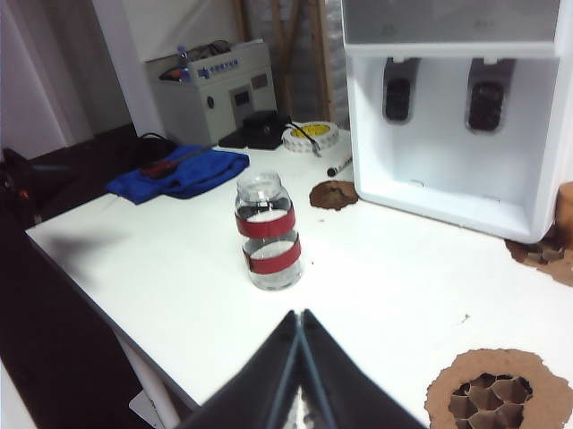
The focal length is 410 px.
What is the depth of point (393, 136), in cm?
56.6
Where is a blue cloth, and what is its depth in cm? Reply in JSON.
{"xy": [209, 169], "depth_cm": 72.9}
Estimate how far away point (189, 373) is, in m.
0.375
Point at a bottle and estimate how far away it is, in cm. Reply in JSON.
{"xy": [263, 205], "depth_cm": 40.8}
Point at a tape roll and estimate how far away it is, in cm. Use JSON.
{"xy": [323, 131], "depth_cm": 85.8}
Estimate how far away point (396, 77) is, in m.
0.477
